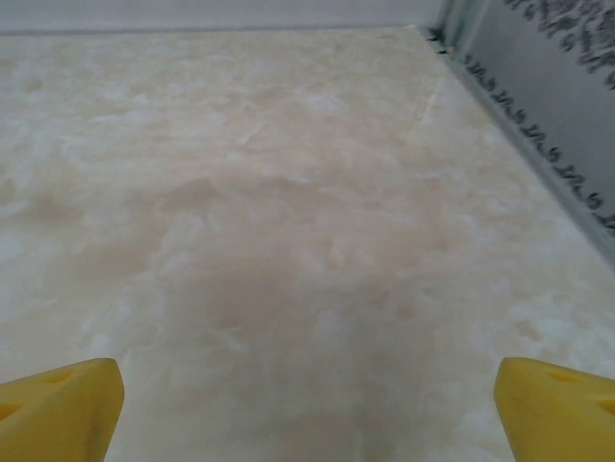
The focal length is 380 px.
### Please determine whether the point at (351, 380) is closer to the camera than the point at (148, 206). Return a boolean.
true

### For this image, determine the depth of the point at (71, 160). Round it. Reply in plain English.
The depth is 25 cm.

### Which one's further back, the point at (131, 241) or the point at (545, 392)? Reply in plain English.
It would be the point at (131, 241).

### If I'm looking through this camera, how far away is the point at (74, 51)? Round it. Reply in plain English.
The point at (74, 51) sits about 33 cm away.

